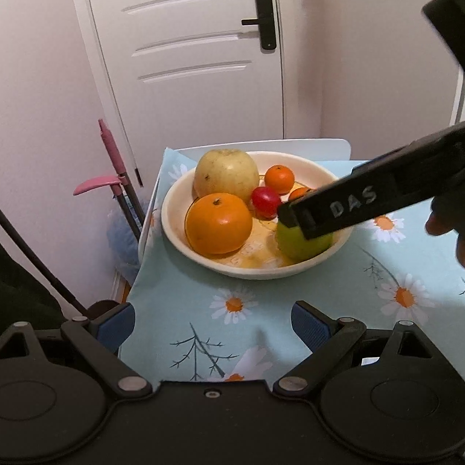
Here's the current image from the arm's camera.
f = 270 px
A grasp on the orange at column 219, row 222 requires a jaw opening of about 6 centimetres.
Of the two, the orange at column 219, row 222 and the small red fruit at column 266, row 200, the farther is the small red fruit.
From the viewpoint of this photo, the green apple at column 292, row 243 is 23 centimetres away.
